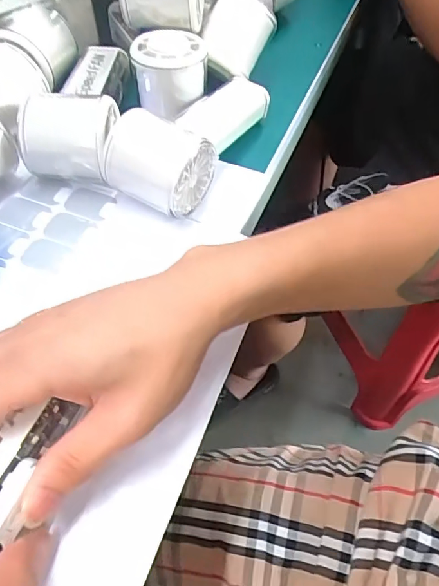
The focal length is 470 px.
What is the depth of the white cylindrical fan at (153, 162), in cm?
31.9
